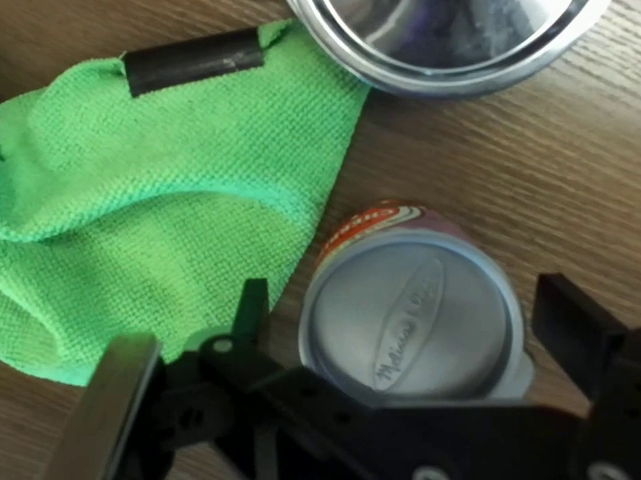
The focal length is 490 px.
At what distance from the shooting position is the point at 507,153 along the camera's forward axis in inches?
7.58

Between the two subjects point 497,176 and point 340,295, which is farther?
point 497,176

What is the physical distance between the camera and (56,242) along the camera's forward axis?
0.610 ft

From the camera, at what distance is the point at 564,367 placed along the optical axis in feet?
0.467

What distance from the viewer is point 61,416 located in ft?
0.797

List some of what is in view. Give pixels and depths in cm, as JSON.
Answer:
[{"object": "green towel", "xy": [180, 220], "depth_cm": 18.6}, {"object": "can", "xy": [410, 320], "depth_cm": 16.4}]

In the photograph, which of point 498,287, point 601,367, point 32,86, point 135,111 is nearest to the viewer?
point 601,367

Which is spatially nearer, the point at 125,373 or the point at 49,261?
the point at 125,373

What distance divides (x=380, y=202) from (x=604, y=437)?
0.135 metres

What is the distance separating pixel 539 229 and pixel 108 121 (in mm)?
173

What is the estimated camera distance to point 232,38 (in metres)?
0.178

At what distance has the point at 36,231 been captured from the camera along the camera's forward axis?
0.175m

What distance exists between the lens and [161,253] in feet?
0.619

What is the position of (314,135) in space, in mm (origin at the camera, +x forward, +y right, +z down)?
(181, -2, -39)

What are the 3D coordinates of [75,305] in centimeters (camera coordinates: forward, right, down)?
(18.6, -9.3, 2.5)

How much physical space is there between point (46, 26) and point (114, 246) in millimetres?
94

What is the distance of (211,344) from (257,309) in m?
0.022

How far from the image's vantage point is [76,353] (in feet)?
0.612
